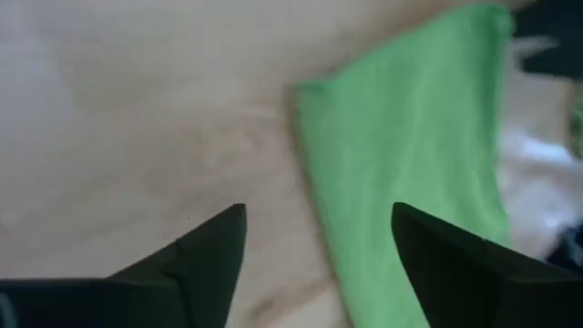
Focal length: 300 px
Euclidean distance to the green towel at pixel [397, 118] from fingertips (cm): 11.3
